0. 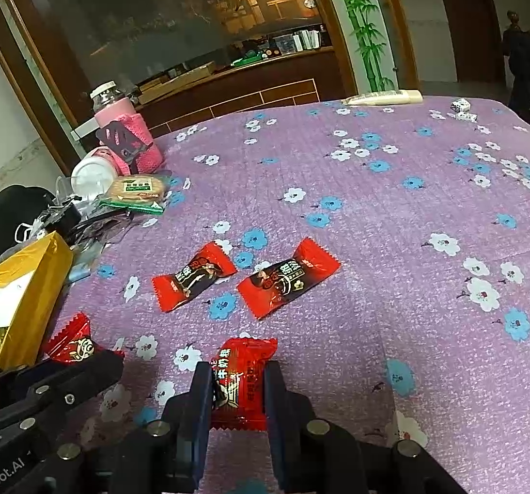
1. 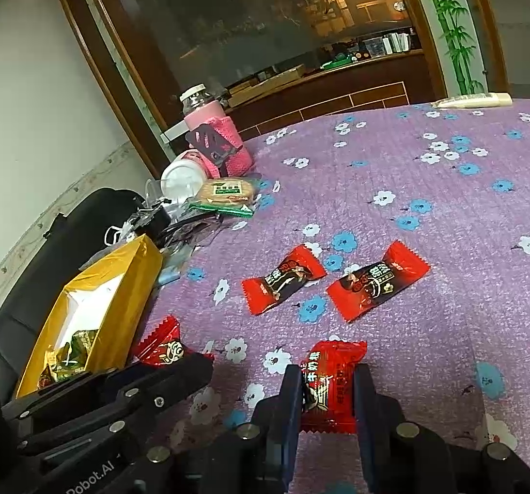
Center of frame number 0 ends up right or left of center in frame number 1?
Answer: right
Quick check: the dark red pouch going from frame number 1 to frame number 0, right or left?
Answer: left
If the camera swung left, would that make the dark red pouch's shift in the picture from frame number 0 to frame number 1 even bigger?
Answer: yes
